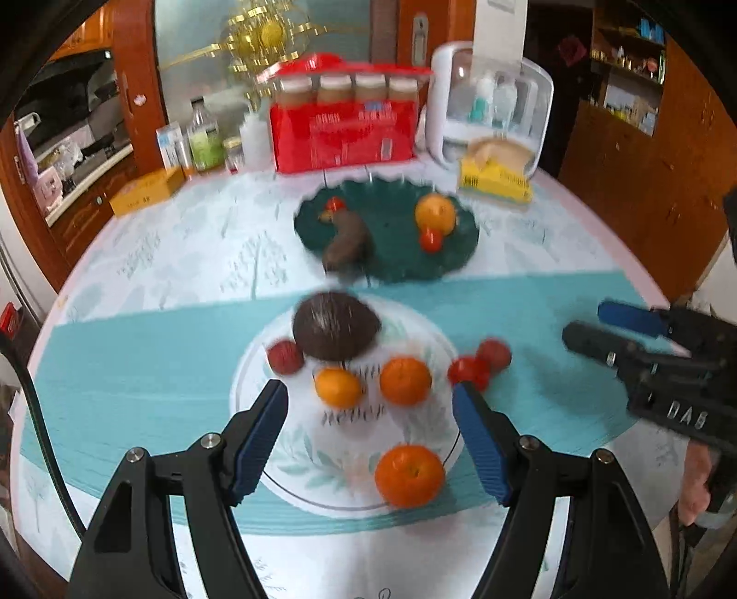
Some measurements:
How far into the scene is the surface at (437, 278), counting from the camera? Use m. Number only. 0.314
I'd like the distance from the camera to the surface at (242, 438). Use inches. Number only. 3.0
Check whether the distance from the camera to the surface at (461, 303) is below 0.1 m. No
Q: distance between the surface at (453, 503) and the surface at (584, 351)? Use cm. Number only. 13.9
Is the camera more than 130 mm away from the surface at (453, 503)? Yes
